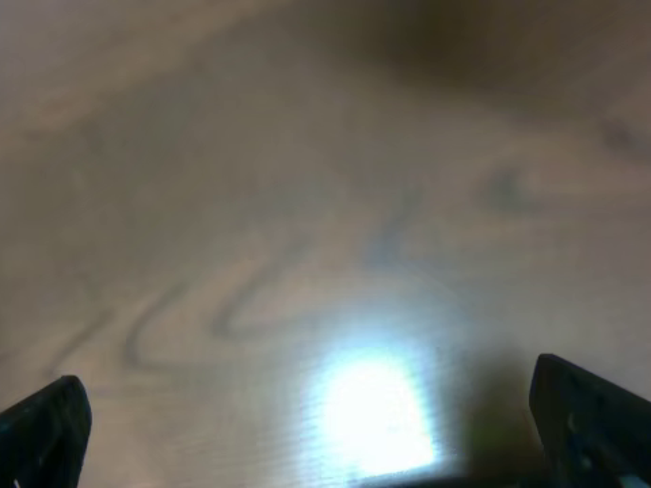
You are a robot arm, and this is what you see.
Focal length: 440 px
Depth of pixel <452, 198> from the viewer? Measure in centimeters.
31.2 cm
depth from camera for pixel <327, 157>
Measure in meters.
0.332 m
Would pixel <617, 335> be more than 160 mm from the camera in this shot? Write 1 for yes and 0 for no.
1
